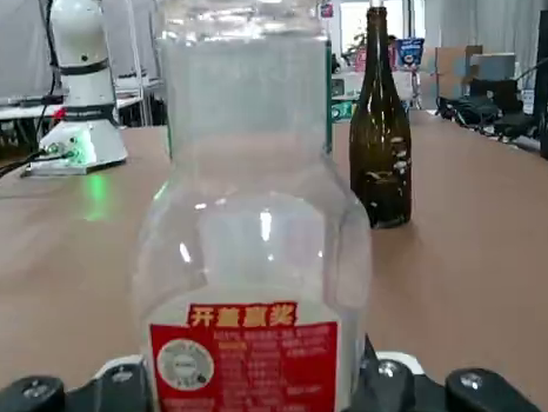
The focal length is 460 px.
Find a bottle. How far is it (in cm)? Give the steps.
Location: (381, 132)
Opposite edges: (380, 7), (380, 227)
Size in the image = 227 - 7 = 220 px
Actual size ~ 29.3 cm
Depth = focal length * actual size / size in the image = 460 * 29.3 / 220 = 61.3 cm
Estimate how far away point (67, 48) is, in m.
0.999
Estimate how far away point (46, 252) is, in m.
0.615
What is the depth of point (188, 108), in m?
0.106
